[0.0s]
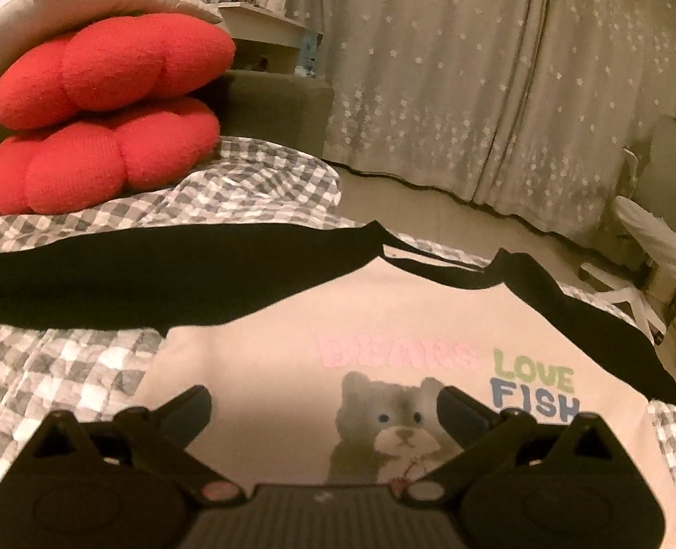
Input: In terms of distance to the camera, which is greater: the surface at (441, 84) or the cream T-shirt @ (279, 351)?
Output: the surface at (441, 84)
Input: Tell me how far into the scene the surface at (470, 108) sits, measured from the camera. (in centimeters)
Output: 150.7 centimeters
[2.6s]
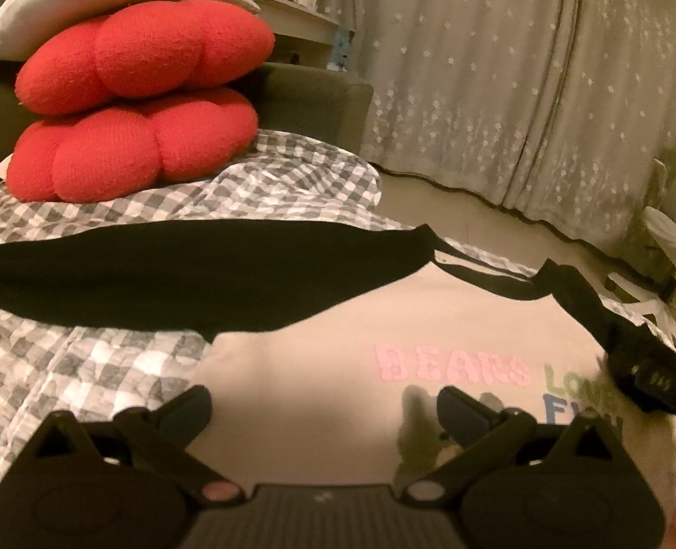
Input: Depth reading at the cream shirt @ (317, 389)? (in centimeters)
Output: 17.0 centimeters
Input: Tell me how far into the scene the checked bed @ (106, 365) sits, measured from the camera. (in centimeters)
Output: 15.8 centimeters
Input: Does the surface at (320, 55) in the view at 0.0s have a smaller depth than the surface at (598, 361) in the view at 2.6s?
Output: no
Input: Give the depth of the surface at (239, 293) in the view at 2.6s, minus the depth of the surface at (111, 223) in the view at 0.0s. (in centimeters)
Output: -10.7 centimeters
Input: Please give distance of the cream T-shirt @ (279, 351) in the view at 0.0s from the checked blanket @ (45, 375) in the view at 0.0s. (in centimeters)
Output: 15.0 centimeters
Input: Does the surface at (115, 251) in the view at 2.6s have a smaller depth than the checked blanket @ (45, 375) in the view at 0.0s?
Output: no
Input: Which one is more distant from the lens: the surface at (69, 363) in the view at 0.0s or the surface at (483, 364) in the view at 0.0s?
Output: the surface at (483, 364) in the view at 0.0s
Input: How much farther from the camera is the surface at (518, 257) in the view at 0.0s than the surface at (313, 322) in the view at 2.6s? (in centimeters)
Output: 12.8 centimeters
